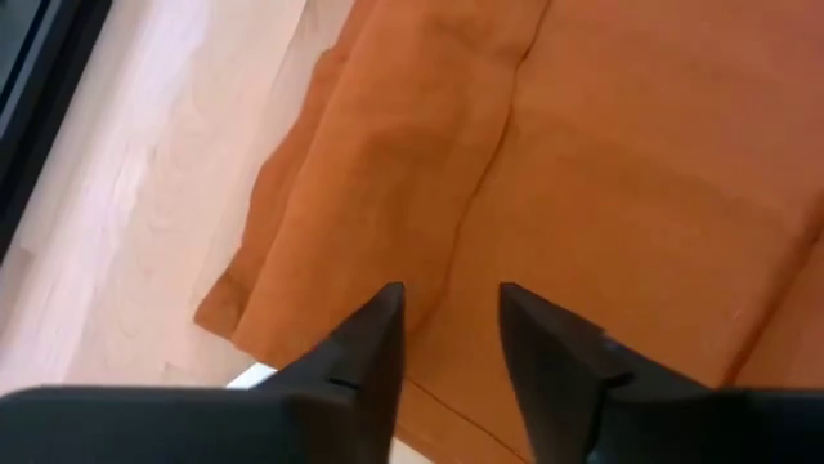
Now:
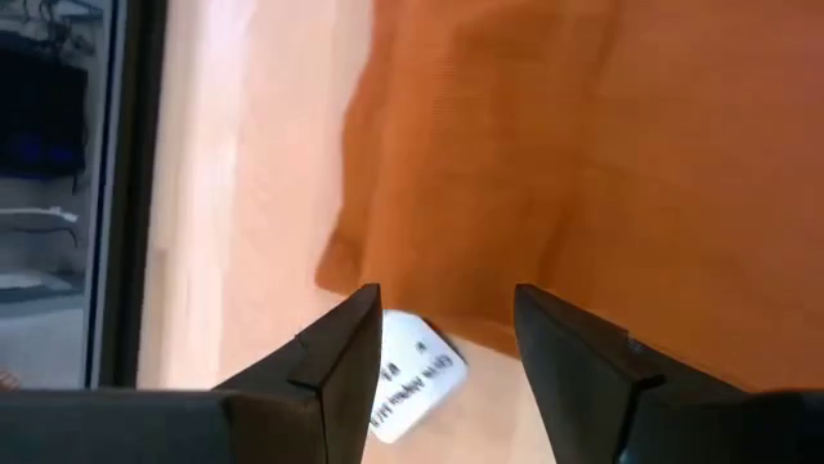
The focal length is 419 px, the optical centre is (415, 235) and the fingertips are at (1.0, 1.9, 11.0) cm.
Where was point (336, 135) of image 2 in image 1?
[250, 180]
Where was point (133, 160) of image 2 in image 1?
[22, 150]
